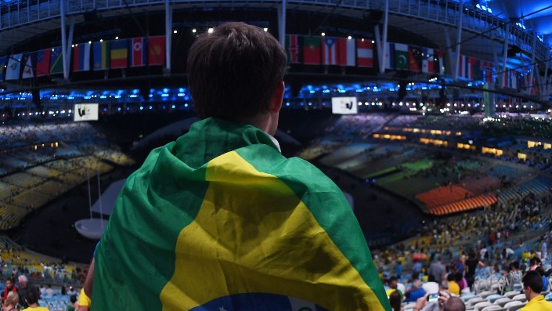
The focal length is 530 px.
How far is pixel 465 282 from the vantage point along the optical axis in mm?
11993

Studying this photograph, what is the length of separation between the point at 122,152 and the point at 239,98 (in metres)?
38.5

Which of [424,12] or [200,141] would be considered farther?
[424,12]

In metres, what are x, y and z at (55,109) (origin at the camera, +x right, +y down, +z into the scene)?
(-16.40, -3.41, 37.92)

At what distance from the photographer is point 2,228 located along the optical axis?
30045 millimetres

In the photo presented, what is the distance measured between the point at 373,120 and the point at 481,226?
64.1ft

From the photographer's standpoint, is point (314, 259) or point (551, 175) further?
point (551, 175)

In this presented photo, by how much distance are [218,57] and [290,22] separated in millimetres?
26828

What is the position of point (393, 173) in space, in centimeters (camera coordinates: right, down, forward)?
(855, 128, 3942)

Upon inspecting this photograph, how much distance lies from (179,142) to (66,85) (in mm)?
20674

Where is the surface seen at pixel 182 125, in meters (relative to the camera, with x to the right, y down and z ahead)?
(-6.56, -2.08, 36.20)

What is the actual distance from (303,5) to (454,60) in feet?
28.0

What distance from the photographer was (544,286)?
9917mm

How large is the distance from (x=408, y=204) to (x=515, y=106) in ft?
56.5

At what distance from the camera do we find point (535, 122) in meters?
43.4

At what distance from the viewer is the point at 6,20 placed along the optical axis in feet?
79.5

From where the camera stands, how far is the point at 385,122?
44451 mm

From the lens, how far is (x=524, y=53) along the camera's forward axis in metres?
30.9

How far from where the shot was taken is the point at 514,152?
37.8 meters

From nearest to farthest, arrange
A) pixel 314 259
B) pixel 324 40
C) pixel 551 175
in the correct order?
pixel 314 259 → pixel 324 40 → pixel 551 175

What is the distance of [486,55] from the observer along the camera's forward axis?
119 ft

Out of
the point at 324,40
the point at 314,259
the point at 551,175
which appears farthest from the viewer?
the point at 551,175

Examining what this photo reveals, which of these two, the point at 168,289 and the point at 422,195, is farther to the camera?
the point at 422,195
